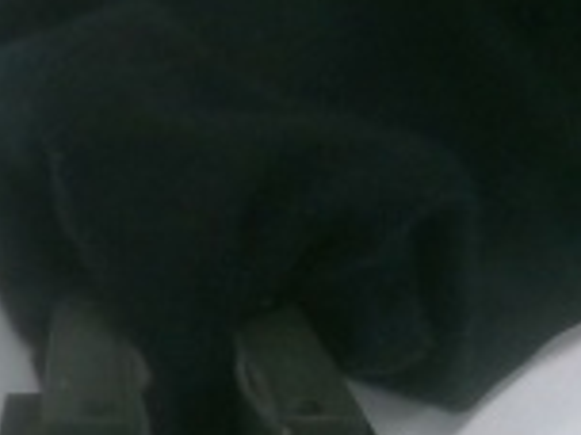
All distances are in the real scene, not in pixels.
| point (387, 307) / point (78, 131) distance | 5.1 centimetres. |
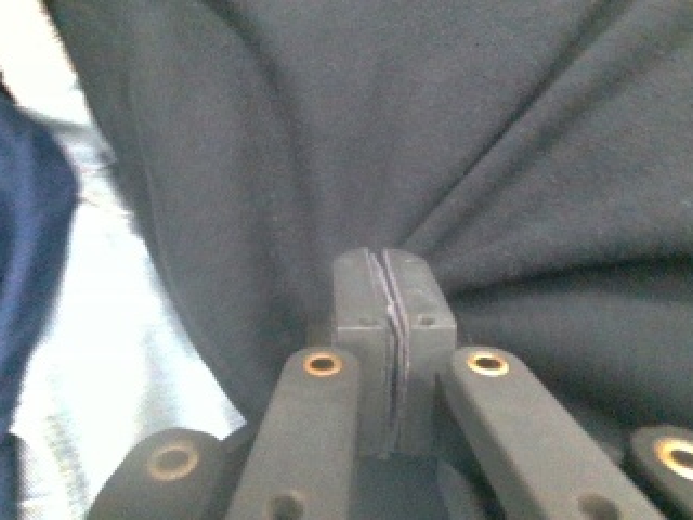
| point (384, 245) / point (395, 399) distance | 4.9 centimetres. |
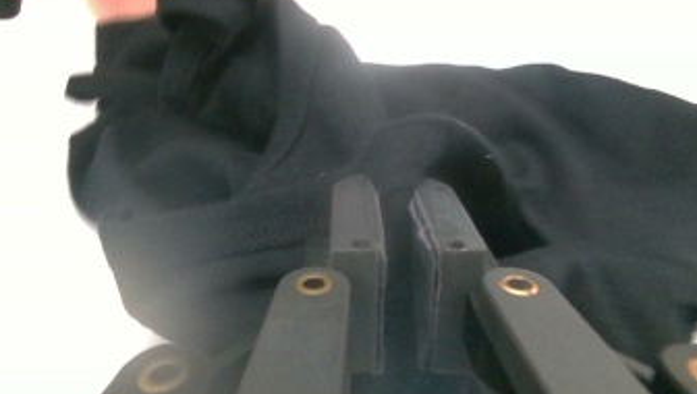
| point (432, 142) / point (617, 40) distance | 21.9 centimetres. |
